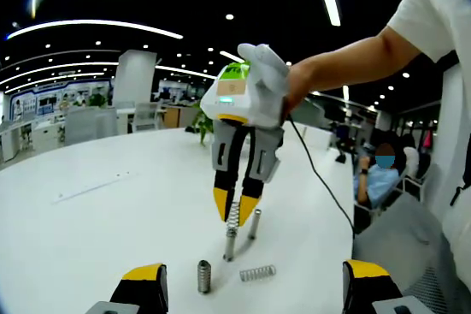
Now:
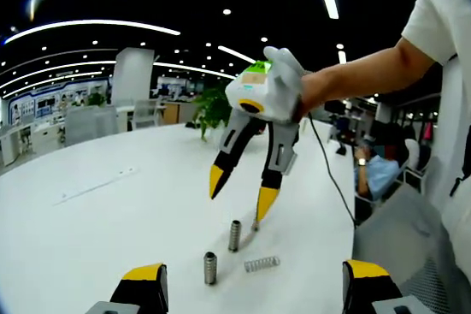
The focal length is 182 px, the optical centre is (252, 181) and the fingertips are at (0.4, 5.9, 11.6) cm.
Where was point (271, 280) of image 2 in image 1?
[267, 288]
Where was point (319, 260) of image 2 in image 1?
[316, 269]
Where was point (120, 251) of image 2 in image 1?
[115, 254]
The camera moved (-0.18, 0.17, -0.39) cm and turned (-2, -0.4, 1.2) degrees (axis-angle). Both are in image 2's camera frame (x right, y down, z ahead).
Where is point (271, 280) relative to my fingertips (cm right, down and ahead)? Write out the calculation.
Same point in image 1: (267, 288)
Lens distortion: too large to triangulate
Estimated depth ≈ 23.6 cm
Right of the camera ≈ 2.7 cm
Down from the camera ≈ 14.4 cm
From the fingertips = (right, down, depth) − fingertips = (2.7, 14.4, 23.6) − (0.4, 5.9, 11.6) = (2.3, 8.5, 12.0) cm
Between the fingers? no
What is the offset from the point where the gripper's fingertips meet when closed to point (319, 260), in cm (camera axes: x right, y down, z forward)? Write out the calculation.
Same point in image 1: (316, 269)
Lens distortion: too large to triangulate
Estimated depth ≈ 28.0 cm
Right of the camera ≈ 11.6 cm
Down from the camera ≈ 13.9 cm
From the fingertips = (right, down, depth) − fingertips = (11.6, 13.9, 28.0) − (0.4, 5.9, 11.6) = (11.2, 8.0, 16.4) cm
Between the fingers? no
